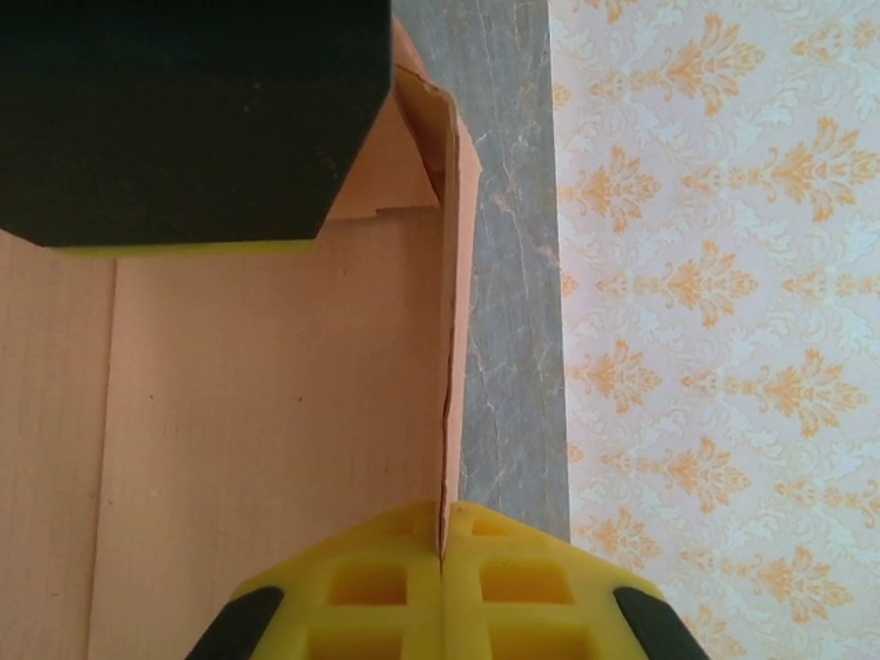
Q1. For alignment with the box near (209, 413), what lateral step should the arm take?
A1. left by 6cm

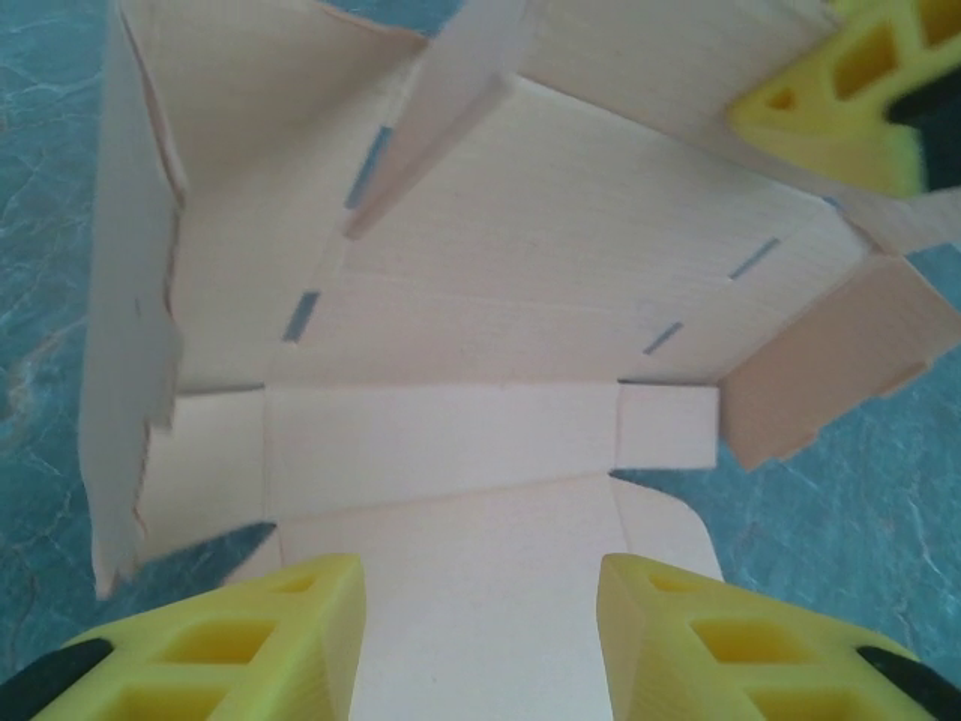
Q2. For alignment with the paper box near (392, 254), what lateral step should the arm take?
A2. left by 2cm

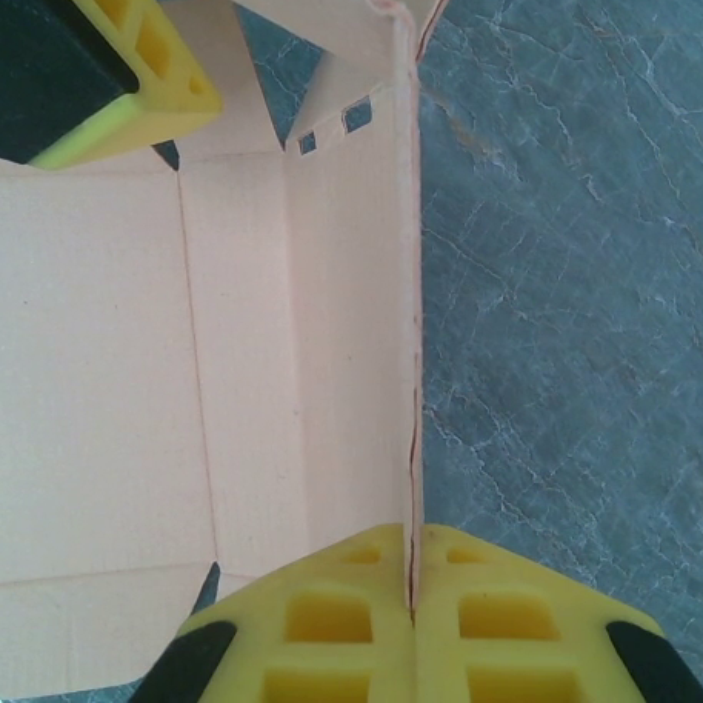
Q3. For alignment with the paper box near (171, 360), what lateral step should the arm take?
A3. left by 8cm

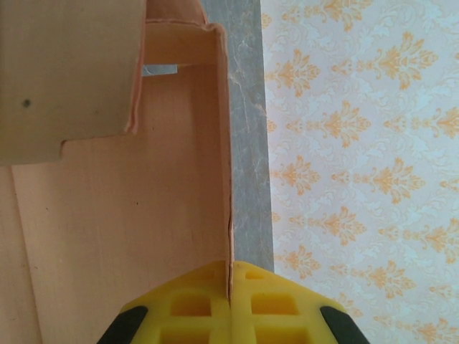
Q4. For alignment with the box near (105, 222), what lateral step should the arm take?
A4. left by 5cm

